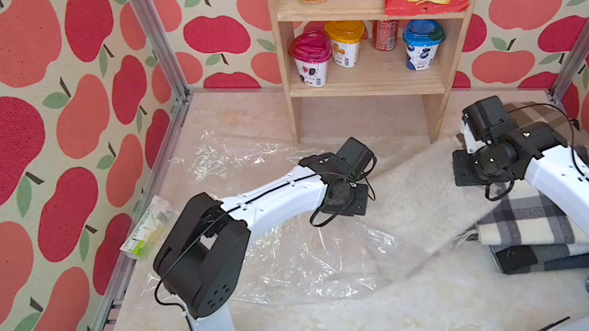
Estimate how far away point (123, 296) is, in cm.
85.2
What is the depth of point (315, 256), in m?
0.87
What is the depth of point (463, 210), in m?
0.83
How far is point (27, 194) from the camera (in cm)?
67.1
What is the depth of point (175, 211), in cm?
95.9
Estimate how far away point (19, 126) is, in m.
0.65
